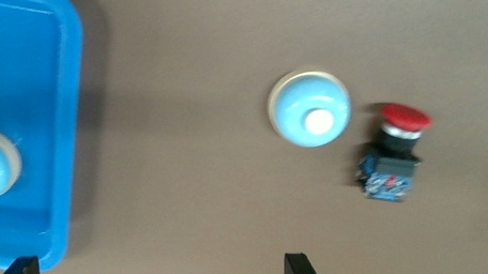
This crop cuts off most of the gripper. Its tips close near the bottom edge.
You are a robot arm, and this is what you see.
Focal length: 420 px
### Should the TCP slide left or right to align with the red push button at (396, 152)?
right

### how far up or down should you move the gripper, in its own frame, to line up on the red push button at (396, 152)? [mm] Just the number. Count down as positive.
-4

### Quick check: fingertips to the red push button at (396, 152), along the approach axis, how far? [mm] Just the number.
178

